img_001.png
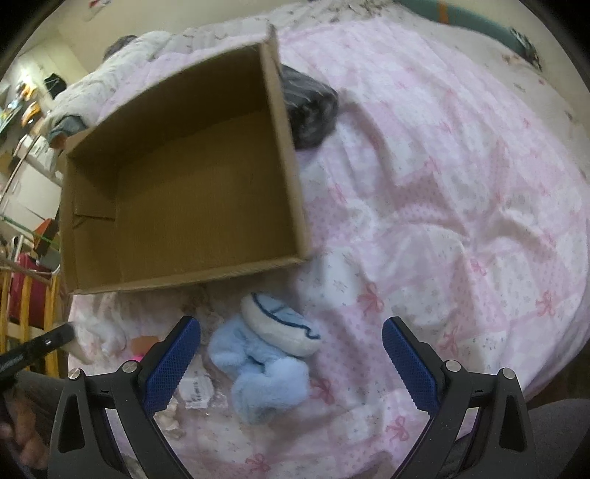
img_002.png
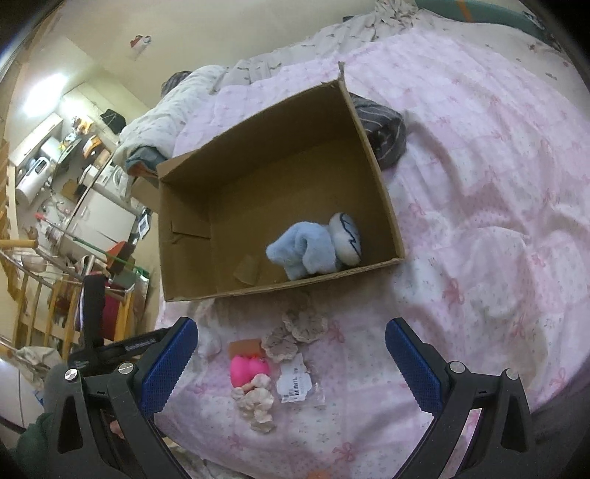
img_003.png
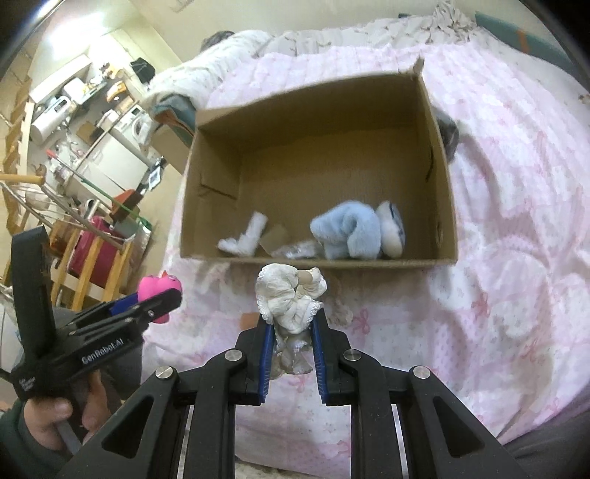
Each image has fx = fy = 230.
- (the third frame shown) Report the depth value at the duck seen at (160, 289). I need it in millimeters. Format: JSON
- {"result_mm": 172}
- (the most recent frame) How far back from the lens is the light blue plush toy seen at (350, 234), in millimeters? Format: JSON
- {"result_mm": 199}
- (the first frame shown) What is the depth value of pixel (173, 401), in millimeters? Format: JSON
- {"result_mm": 162}
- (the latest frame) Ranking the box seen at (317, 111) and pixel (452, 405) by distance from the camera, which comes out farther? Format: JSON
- {"result": "box seen at (317, 111)"}
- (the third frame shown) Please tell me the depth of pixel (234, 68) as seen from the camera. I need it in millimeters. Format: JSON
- {"result_mm": 617}
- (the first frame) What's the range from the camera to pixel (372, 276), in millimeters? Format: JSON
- {"result_mm": 171}
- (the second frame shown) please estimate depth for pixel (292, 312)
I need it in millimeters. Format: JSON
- {"result_mm": 246}
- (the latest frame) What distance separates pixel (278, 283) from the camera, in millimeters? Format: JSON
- {"result_mm": 108}
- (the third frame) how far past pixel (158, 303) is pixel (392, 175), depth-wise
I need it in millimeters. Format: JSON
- {"result_mm": 91}
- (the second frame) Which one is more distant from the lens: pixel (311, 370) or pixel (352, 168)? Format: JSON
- {"result": "pixel (352, 168)"}
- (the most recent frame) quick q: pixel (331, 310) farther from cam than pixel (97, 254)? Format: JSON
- {"result": false}
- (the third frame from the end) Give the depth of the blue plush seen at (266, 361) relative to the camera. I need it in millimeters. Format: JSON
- {"result_mm": 152}
